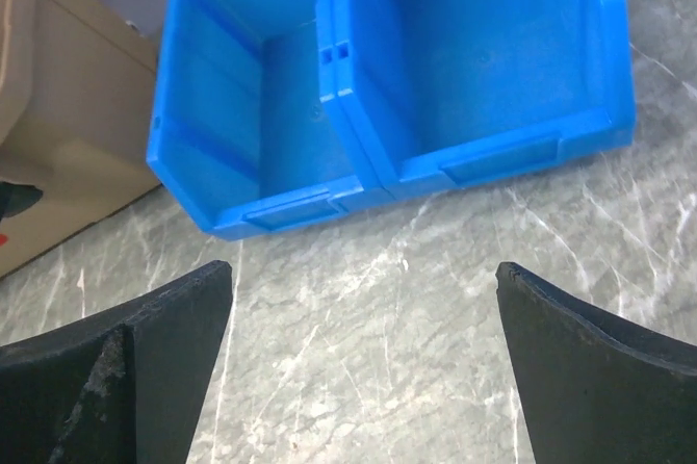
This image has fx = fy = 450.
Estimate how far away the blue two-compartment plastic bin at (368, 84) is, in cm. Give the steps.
True span ≈ 31.2 cm
Opposite edges: (156, 102), (633, 102)
Apparent span = 633 − 156 = 477 px
Depth = focal length × true span / apparent span = 450 × 31.2 / 477 = 29.4 cm
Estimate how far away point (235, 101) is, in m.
0.406
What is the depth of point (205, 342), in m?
0.126
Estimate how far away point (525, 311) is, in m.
0.117
